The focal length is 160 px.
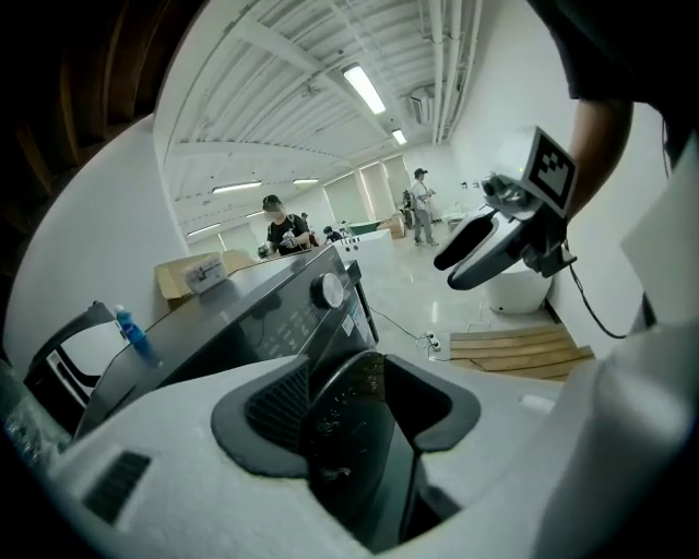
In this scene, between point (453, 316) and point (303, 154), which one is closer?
point (453, 316)

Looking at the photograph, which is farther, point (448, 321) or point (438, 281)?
point (438, 281)

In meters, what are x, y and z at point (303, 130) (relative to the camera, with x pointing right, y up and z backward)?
(-0.876, 2.698, -2.427)

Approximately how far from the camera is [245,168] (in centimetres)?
286.9

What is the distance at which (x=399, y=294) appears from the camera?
2231 mm

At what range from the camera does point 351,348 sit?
34.3cm

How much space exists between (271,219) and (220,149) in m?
1.698

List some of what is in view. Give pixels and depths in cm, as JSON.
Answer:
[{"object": "knob", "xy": [328, 289], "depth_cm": 28.7}]

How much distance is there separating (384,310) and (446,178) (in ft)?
15.296

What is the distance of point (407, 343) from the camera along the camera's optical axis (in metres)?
1.404

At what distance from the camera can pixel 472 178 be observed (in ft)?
9.398

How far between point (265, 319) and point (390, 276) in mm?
2725

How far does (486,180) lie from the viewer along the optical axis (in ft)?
0.497

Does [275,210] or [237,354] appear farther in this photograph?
[275,210]

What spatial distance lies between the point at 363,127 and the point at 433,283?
139.61 inches

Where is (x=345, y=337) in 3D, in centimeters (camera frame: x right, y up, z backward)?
(-1.0, -13.2, -33.3)

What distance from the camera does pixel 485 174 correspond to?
2.154 meters

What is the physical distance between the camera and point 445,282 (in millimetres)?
2095
